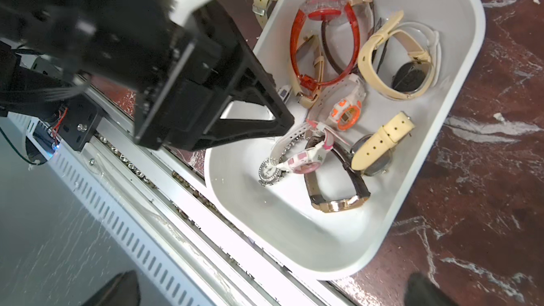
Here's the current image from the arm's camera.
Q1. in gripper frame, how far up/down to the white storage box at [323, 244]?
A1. Down 12.0 cm.

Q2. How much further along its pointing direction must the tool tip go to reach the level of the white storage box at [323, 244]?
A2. About 12.6 cm.

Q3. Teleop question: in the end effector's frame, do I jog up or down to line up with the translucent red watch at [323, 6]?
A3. Up.

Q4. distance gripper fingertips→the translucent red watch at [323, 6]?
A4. About 21.1 cm.

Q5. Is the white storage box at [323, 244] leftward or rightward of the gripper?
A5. Right.

